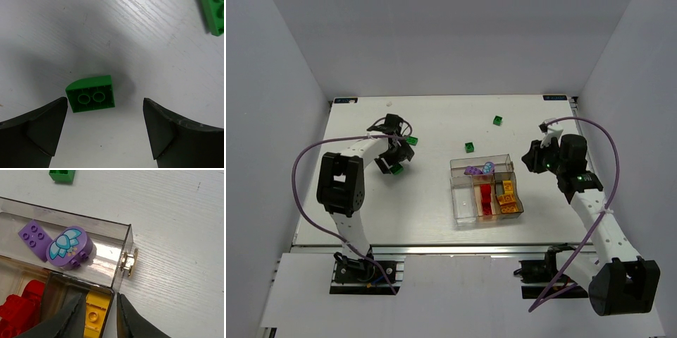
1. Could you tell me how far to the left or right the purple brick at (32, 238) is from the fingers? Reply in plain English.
Best guess: 10.8 centimeters left.
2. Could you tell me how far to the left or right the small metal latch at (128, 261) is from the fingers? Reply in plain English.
Best guess: 2.8 centimeters right.
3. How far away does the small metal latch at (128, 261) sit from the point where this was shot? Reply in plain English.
29.8 centimeters or so.
